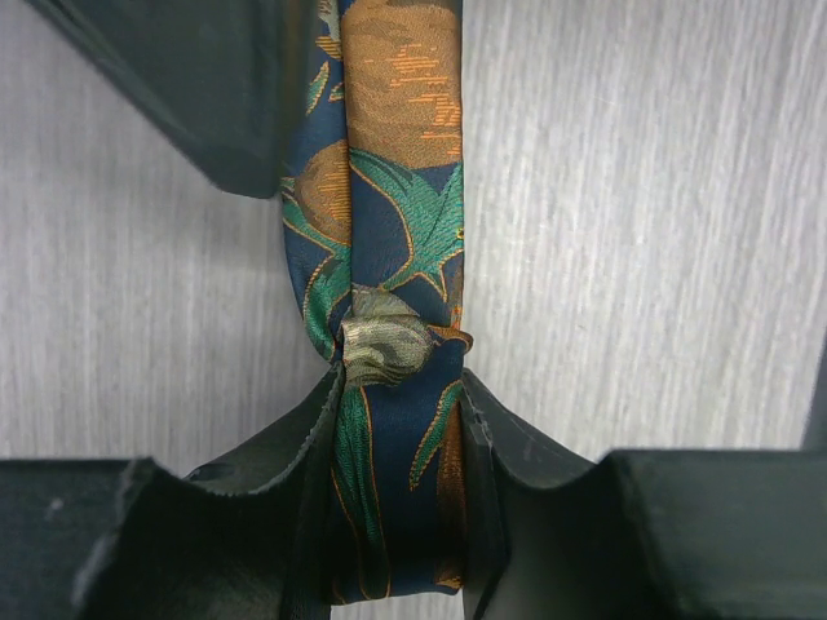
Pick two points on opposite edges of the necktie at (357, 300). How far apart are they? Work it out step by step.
True span ≈ 4.6 cm
Opposite edges: (299, 302), (461, 297)
Span in the image = √((461 − 299)² + (302 − 297)²) = 162 px
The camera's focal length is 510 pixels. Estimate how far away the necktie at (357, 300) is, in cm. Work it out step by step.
Distance from the camera = focal length × true span ÷ span in the image = 510 × 4.6 ÷ 162 = 14.5 cm
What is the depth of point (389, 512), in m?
0.12
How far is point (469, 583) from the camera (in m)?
0.12
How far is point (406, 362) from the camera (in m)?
0.13
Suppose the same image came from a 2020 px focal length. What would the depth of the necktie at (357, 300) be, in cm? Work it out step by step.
Distance from the camera = focal length × true span ÷ span in the image = 2020 × 4.6 ÷ 162 = 57.4 cm
